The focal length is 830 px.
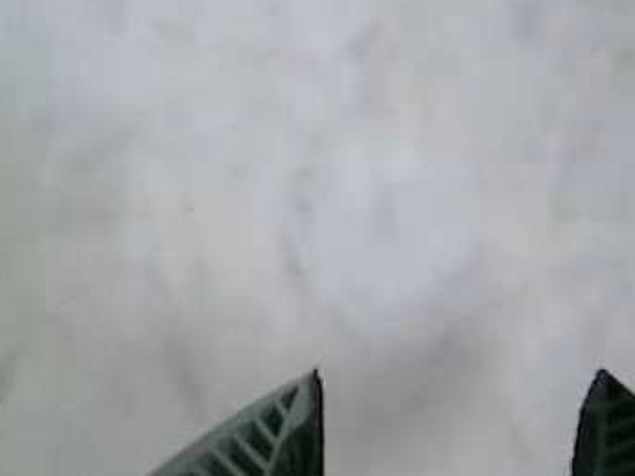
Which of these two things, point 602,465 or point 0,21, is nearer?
point 602,465

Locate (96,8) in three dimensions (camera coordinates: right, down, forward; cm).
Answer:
(-4.0, -4.2, 15.6)

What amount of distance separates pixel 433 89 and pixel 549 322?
44 millimetres

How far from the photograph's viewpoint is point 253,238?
146mm

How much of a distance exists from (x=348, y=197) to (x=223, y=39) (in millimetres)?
37

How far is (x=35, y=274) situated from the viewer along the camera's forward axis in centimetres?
15.4

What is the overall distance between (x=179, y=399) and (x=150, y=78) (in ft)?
0.19

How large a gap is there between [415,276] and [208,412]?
0.04m

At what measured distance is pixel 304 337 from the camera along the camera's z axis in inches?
5.62

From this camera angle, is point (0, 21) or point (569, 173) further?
point (0, 21)

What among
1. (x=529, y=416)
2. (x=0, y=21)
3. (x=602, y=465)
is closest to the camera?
(x=602, y=465)

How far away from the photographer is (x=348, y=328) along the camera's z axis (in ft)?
0.46

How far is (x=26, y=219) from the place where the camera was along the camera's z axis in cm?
15.5

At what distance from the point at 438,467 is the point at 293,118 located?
0.06 m

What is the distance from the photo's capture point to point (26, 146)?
6.16 inches

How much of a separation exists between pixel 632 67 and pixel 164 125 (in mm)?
81

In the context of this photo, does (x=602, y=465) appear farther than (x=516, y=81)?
No

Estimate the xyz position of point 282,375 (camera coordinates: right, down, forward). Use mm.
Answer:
(-6, 24, 143)

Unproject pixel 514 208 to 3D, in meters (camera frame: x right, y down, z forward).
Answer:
(0.033, -0.005, 0.137)

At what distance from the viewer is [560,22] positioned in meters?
0.14

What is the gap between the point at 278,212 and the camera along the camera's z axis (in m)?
0.15

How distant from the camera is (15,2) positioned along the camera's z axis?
0.16 metres

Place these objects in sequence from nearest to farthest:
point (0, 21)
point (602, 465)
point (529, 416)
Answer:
point (602, 465) < point (529, 416) < point (0, 21)
